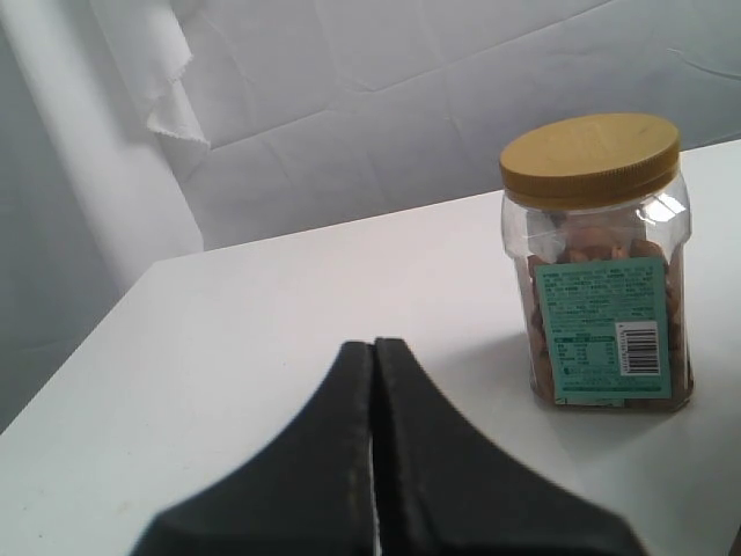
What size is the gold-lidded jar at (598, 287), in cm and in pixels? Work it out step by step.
Real size ≈ 16.7 cm
Edge pixels: (593, 115), (602, 407)
Size in pixels = √((602 − 593)² + (407 − 115)²) = 292 px
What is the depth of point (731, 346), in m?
0.361
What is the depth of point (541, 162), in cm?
27.5
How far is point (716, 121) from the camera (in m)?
0.750
